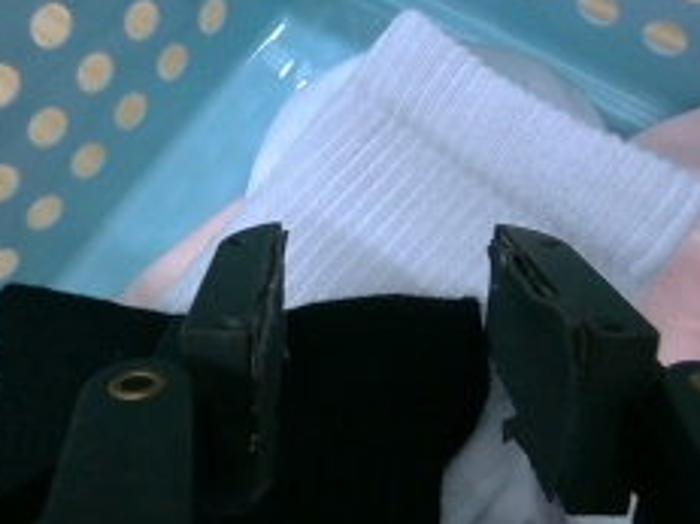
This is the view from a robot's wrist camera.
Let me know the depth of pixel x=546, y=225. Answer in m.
0.119
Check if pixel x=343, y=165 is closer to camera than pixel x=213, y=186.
Yes
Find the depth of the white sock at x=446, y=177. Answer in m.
0.125
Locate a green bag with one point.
Can't see any green bag
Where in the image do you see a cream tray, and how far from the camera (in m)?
No cream tray visible
